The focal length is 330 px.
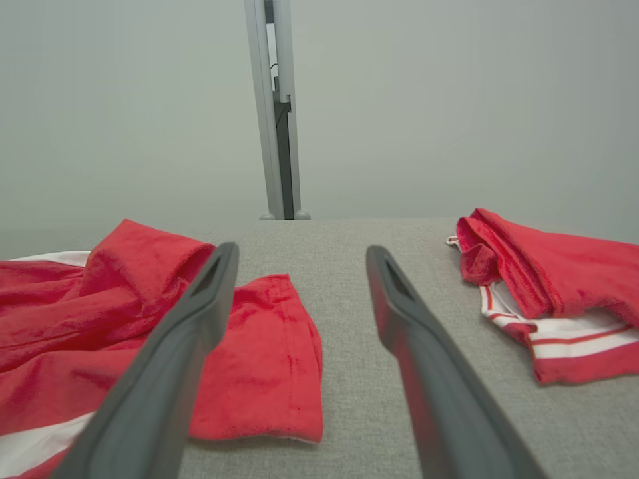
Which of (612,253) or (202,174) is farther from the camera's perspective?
(202,174)

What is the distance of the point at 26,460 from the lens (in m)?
0.16

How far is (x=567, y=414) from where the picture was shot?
0.19 m

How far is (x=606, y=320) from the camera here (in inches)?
9.34

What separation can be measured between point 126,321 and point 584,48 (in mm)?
865

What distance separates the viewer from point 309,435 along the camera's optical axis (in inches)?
6.58

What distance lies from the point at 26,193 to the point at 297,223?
0.82 metres

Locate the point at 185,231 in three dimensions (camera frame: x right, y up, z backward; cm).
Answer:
(-18.1, 1.2, -43.2)

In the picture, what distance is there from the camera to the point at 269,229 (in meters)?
0.43

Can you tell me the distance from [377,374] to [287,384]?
6.2 cm

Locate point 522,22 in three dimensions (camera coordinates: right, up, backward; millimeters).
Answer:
(370, 396, -621)

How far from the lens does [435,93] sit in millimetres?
684

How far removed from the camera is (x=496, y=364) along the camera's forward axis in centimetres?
22.1

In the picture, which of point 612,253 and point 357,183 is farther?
point 357,183

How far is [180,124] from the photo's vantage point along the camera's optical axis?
2.378 feet

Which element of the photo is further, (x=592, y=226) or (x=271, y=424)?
(x=592, y=226)

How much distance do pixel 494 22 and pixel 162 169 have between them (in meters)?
0.75

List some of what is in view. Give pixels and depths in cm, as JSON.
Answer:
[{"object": "red shorts", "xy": [48, 332], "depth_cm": 20.2}]
